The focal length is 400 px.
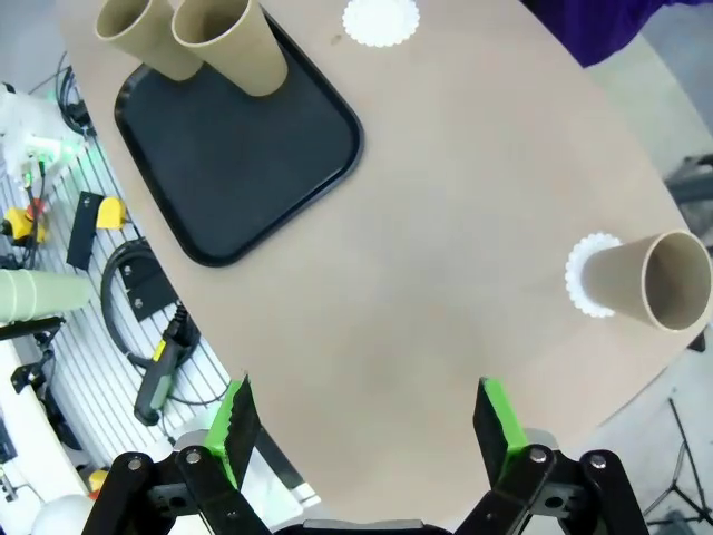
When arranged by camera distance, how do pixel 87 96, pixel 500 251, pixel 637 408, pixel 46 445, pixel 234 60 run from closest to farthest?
pixel 234 60 → pixel 500 251 → pixel 87 96 → pixel 46 445 → pixel 637 408

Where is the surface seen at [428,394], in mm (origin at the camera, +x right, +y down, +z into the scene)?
(76, 134, 448)

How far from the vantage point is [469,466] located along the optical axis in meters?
0.444

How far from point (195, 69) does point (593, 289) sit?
22.30 inches

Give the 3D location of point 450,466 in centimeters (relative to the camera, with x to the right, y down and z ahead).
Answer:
(10.7, 22.9, 44.7)

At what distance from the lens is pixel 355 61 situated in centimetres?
44.7

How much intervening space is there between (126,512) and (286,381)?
40.5 cm

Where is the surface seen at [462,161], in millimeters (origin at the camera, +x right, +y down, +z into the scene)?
(114, -132, 435)

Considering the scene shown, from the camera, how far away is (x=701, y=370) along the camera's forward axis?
1.213 metres

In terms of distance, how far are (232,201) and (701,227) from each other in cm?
165.1

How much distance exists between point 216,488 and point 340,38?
50.8 centimetres

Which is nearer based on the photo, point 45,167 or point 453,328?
point 453,328

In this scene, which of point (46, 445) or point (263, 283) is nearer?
point (263, 283)

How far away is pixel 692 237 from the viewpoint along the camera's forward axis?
26.3 centimetres

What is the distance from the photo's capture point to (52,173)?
653 mm

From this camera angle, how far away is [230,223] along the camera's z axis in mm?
466

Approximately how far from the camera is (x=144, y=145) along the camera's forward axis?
1.583 ft

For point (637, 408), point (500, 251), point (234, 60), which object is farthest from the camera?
point (637, 408)

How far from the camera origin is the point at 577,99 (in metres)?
0.413

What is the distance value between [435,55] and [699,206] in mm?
1439

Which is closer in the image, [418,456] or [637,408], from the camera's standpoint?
[418,456]

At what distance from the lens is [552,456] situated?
8.8 centimetres

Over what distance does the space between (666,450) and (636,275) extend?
1599 mm
